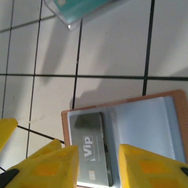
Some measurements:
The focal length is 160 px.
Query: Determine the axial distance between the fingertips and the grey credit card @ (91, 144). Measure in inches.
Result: The axial distance from the jaws to the grey credit card @ (91, 144) is 3.0 inches.
